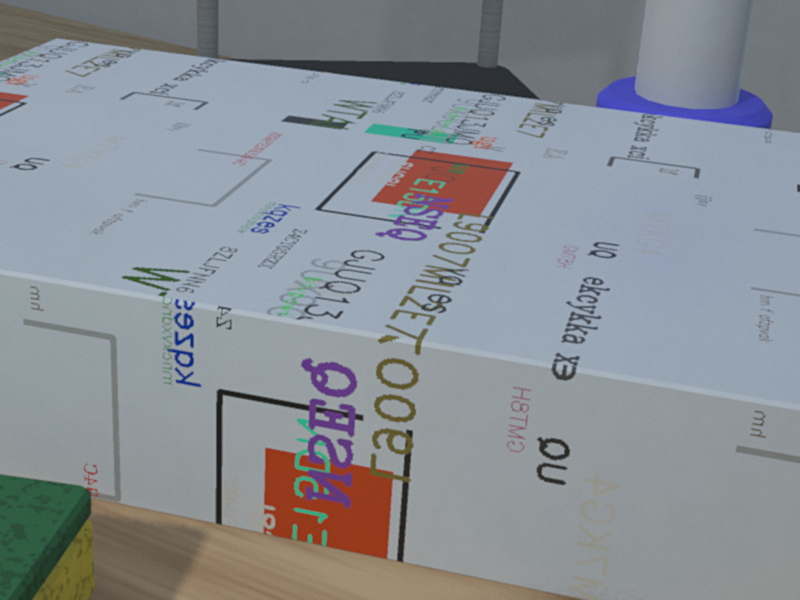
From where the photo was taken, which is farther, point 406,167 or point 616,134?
point 616,134

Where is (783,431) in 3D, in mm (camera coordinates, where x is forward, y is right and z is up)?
(244, 71, -24)

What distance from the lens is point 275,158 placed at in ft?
1.168

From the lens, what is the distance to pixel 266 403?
27.1 centimetres

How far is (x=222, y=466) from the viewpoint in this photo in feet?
0.919

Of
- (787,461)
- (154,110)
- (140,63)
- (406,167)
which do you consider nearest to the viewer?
(787,461)

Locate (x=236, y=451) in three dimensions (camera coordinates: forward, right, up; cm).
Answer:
(27.8, -3.5, -3.2)

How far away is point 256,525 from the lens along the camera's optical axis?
0.284 m

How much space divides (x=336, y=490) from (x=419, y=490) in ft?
0.059

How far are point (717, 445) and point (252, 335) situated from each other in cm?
9.4

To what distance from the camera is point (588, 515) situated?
262mm

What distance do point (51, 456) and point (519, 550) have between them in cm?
10.5

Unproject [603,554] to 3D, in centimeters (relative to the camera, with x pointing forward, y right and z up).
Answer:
(26.4, 4.1, -5.1)

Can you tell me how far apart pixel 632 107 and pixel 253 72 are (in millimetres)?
150

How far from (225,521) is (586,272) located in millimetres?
97

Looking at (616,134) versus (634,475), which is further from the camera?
(616,134)

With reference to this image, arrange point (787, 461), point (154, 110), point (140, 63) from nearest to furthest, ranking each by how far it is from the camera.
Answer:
1. point (787, 461)
2. point (154, 110)
3. point (140, 63)

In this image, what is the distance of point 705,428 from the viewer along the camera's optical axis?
248 mm

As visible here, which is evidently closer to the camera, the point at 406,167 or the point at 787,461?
the point at 787,461

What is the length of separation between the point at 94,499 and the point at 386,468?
0.070 metres

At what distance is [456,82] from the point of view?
1704 mm

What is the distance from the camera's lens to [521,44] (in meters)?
3.127

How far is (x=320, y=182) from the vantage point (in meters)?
0.340
